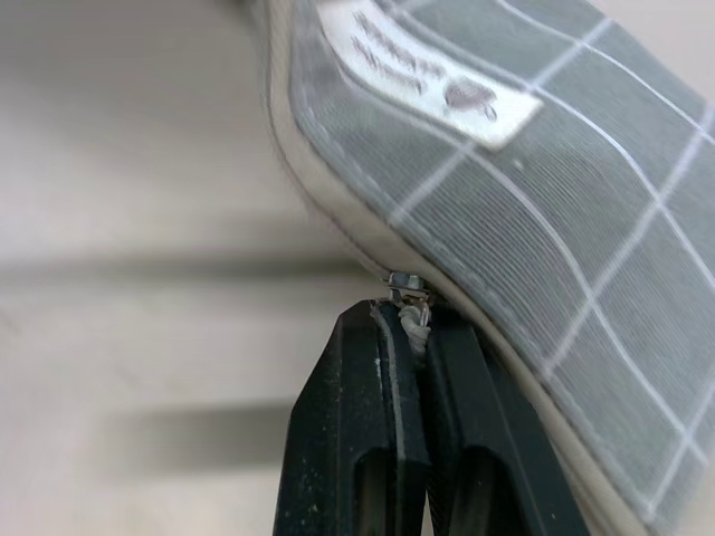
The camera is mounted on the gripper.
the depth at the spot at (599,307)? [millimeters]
Approx. 82 mm.

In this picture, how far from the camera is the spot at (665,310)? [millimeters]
Approx. 90 mm.

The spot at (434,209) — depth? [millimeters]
Approx. 77 mm.

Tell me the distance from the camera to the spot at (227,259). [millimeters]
Approx. 108 mm.

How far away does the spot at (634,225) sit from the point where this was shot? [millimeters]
Approx. 92 mm.

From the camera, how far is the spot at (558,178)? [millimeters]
Approx. 85 mm.

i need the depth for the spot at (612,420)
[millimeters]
Approx. 77 mm.

